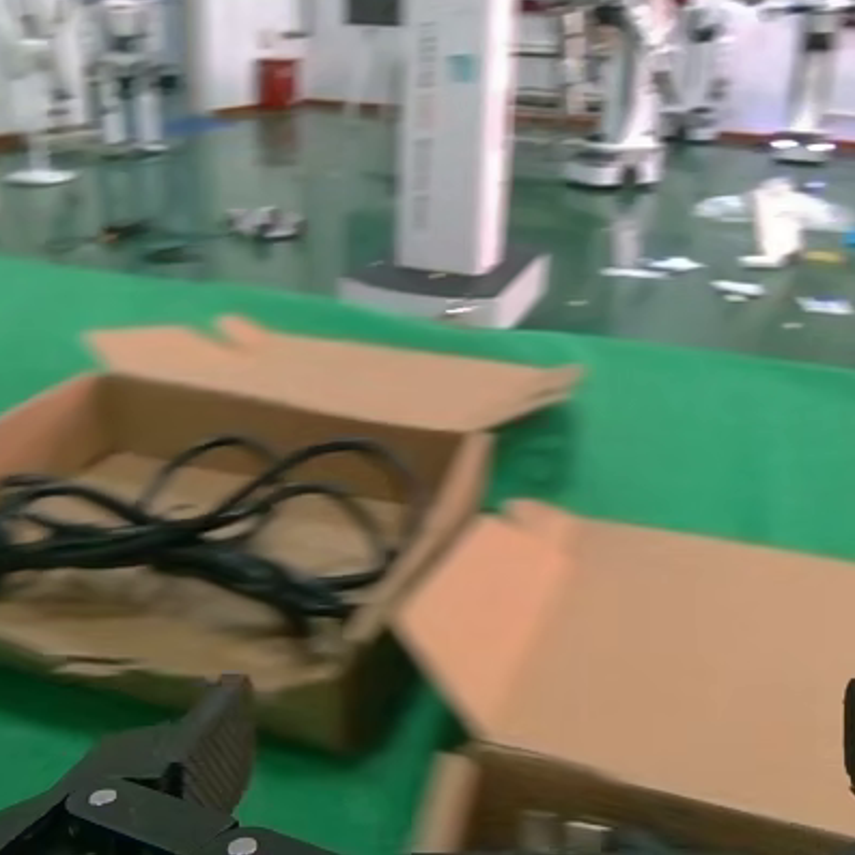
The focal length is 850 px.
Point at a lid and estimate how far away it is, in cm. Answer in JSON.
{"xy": [453, 384], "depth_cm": 60.6}
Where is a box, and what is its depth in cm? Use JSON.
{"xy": [132, 632], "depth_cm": 37.5}
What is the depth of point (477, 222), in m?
2.614
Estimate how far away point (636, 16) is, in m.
4.964
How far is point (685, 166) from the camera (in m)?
6.126
